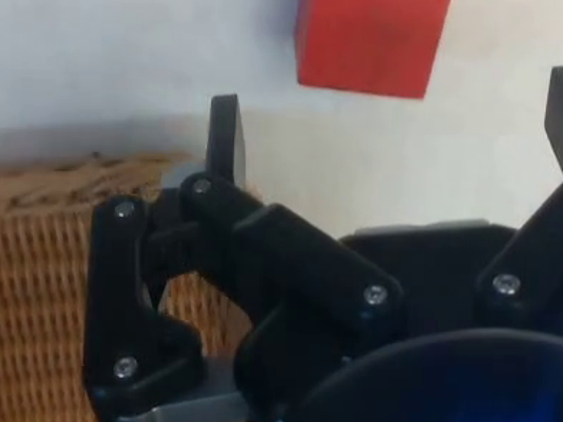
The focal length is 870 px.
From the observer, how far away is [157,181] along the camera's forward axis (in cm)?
33.1

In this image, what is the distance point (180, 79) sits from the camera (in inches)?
14.80

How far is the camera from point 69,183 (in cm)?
33.4

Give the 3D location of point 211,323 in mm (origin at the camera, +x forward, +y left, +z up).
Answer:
(439, 35, -57)

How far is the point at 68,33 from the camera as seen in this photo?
36.3cm

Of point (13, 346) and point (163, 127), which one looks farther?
point (13, 346)

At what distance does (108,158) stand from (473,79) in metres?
0.165

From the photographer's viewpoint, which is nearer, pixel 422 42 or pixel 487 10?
pixel 422 42

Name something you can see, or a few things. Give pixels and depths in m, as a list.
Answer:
- cube [374, 5]: 0.307 m

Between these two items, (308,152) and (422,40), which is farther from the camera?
(308,152)

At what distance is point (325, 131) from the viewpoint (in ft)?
1.287

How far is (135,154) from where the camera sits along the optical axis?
39.5cm

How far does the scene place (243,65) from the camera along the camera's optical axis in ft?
1.224

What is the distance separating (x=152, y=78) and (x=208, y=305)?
12.0 centimetres

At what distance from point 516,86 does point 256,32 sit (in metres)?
0.116

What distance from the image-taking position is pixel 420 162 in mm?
403

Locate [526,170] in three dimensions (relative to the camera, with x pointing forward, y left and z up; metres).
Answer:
(0.406, -0.114, 0.019)

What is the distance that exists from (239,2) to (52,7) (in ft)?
0.247
